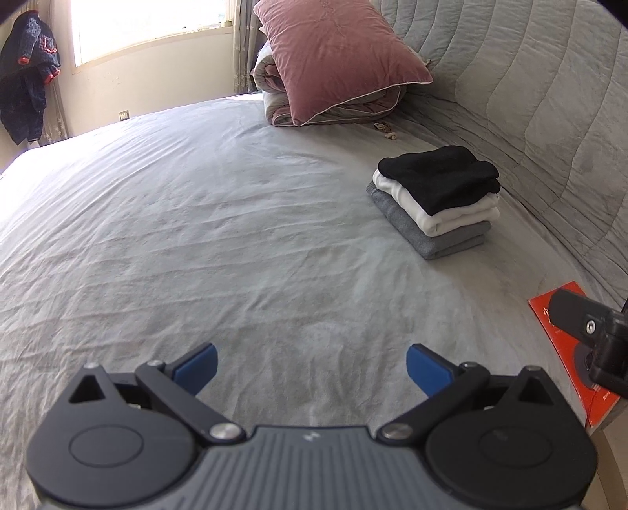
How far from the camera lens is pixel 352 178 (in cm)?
60.2

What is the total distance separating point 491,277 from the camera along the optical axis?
1.335 feet

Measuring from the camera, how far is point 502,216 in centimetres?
52.2

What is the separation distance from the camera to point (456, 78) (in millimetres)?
641

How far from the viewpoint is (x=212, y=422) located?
62 millimetres

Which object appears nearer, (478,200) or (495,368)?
(495,368)

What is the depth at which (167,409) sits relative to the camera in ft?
0.223

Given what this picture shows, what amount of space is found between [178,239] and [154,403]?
434mm

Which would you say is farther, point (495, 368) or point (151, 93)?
point (151, 93)

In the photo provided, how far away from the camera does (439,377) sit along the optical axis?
0.102 meters

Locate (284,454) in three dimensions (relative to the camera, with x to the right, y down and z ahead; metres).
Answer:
(-0.006, 0.037, 0.053)

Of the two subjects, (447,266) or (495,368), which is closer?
(495,368)

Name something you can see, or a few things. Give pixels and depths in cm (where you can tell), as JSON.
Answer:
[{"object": "grey bed sheet", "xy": [196, 220], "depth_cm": 49.5}, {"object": "rolled quilt", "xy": [334, 108]}, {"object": "pink pillow", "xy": [338, 55], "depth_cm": 61.6}, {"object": "padded grey headboard", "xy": [530, 98], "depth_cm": 45.1}, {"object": "red booklet", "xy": [546, 314]}]

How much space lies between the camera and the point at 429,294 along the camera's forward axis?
38.6 cm

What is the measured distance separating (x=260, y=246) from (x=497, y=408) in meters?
0.416

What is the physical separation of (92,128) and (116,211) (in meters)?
2.318

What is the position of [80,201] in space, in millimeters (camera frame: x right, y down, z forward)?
(-595, -192, 561)

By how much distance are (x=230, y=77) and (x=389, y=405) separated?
2.570 metres
